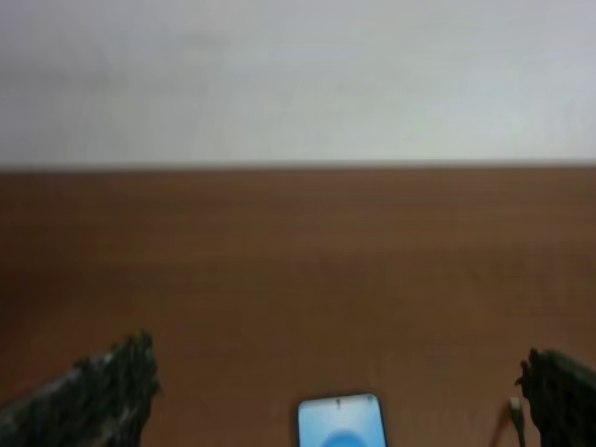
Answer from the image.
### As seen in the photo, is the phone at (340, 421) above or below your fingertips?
below

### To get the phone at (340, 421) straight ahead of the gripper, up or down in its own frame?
down

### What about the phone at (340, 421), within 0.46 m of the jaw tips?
yes

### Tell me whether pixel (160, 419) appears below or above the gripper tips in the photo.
below

